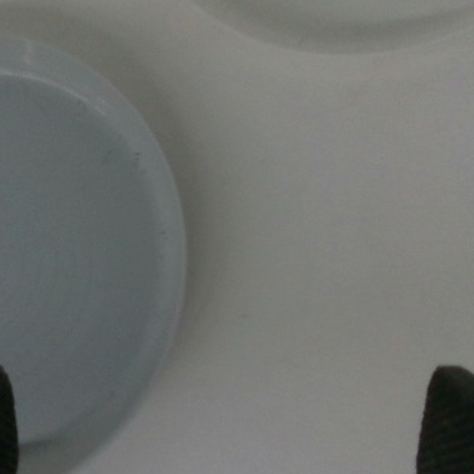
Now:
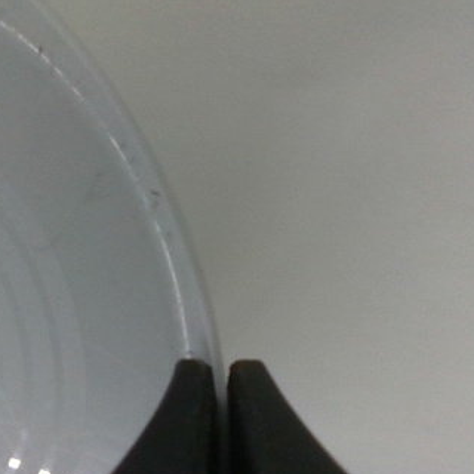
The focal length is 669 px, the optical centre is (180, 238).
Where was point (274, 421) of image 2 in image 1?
on the gripper
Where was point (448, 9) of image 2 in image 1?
out of view
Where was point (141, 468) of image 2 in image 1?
on the gripper
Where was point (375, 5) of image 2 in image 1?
out of view
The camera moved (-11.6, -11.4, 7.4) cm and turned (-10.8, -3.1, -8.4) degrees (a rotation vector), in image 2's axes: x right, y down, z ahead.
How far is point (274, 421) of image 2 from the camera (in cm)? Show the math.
Match in image 1: it moves with the camera, so can't triangulate
Depth: about 9.4 cm
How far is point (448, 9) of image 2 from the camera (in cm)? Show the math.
Match in image 1: out of view, so can't triangulate
Depth: about 18.8 cm
